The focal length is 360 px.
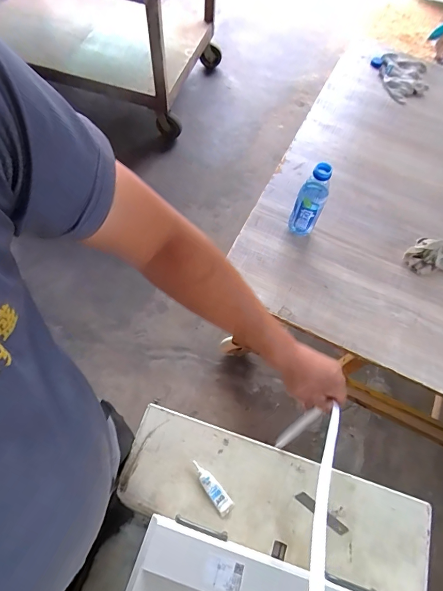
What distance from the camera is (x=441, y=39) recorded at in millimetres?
1798

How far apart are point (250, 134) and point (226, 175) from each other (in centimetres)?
33.3

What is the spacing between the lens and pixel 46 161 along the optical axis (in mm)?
264

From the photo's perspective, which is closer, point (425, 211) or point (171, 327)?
point (425, 211)

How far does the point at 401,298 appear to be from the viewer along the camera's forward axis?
0.84 m

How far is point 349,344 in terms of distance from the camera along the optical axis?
2.573 ft

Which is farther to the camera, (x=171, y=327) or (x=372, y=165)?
(x=171, y=327)

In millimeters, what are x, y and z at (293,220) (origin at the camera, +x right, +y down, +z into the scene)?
(174, -182, 866)

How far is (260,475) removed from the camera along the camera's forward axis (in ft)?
2.15

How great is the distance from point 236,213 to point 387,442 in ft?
3.77

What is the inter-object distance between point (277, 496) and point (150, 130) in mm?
1770

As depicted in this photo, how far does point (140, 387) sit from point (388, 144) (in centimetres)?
122.4

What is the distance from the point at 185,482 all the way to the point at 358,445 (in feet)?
2.98

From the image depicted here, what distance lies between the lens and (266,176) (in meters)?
1.75

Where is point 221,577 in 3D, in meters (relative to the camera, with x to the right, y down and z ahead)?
(0.000, 0.406, 0.515)

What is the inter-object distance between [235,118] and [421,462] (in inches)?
72.02

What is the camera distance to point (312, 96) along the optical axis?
76.06 inches

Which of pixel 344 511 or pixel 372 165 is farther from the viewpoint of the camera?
pixel 372 165

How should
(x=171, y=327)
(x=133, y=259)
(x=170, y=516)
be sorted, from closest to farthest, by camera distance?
1. (x=133, y=259)
2. (x=170, y=516)
3. (x=171, y=327)

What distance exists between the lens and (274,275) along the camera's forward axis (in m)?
0.85

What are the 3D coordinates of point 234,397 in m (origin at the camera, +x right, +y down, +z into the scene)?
(0.050, 0.399, 1.398)

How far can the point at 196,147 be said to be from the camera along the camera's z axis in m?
1.85

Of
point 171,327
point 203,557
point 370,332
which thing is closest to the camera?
point 203,557
